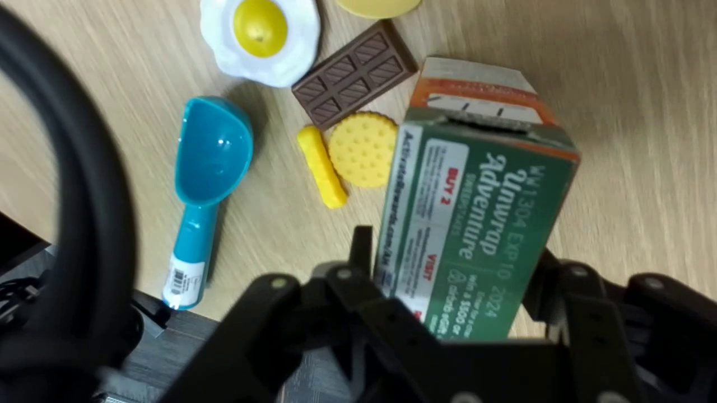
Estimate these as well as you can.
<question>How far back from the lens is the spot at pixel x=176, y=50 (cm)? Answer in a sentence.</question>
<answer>The distance from the camera to the spot at pixel x=176, y=50 is 24.7 centimeters.</answer>
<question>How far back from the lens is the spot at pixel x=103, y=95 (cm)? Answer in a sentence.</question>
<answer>The camera sees the spot at pixel x=103, y=95 at a depth of 27.1 centimeters.</answer>
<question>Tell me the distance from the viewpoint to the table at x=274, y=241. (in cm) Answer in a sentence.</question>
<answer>The range from the camera to the table at x=274, y=241 is 29.8 centimeters.</answer>
